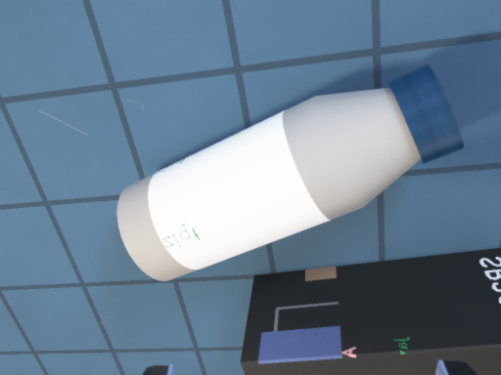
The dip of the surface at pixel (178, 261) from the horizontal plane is 17°.
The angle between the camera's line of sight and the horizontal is 59°.
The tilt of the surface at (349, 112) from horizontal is 61°.
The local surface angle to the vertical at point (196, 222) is 73°.
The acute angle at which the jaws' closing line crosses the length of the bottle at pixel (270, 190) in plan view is 27°.
